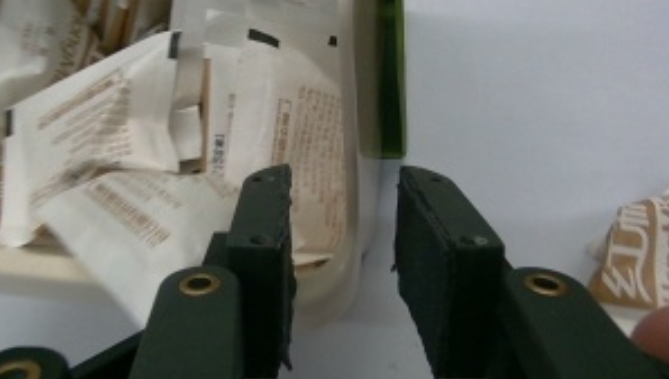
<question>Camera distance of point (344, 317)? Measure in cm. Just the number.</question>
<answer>15.7</answer>
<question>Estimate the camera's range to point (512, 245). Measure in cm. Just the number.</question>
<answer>16.9</answer>
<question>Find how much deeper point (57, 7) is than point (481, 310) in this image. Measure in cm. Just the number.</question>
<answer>8.0</answer>
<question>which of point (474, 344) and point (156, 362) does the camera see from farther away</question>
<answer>point (474, 344)</answer>
